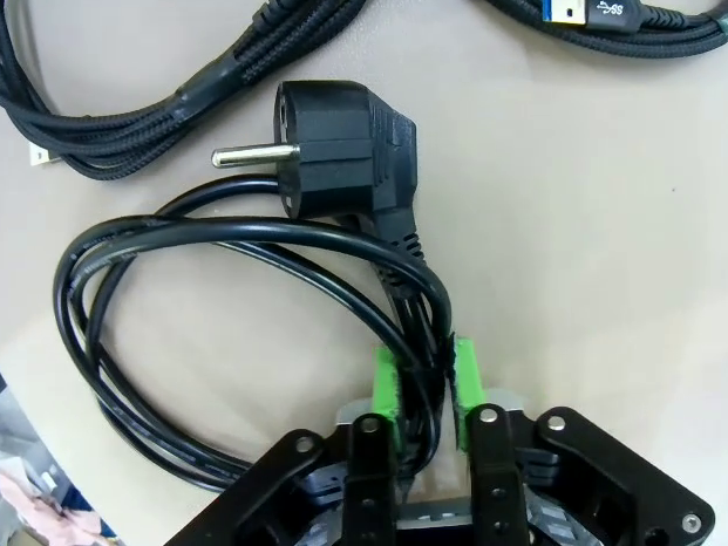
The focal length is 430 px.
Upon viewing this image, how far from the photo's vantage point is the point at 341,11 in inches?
4.14

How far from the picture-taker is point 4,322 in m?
0.161

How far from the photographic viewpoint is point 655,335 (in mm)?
148

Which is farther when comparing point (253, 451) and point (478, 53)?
point (253, 451)

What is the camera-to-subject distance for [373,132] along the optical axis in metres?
0.101

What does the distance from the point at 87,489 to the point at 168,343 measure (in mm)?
155

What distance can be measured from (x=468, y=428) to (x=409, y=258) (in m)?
0.049

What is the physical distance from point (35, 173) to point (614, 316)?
238mm

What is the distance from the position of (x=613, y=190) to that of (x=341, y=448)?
12.0 cm

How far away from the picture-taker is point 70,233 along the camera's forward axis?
0.142 metres

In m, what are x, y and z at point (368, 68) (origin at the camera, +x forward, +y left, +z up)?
(0.118, -0.001, 0.061)

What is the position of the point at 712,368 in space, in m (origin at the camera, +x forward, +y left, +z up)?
(0.154, -0.170, -0.046)

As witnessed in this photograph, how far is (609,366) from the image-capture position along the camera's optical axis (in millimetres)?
154

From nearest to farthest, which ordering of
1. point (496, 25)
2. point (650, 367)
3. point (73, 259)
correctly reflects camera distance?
point (496, 25) → point (73, 259) → point (650, 367)

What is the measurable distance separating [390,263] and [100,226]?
99mm

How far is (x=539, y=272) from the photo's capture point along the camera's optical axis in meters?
0.140

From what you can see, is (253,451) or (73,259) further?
(253,451)

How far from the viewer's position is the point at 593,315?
14.5 cm

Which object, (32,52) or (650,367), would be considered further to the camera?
(650,367)

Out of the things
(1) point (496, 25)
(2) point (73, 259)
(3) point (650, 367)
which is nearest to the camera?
(1) point (496, 25)

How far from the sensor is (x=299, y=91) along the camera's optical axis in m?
0.097

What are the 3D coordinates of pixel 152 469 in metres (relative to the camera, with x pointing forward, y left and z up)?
(0.189, 0.111, -0.103)

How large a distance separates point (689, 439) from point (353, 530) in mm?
212
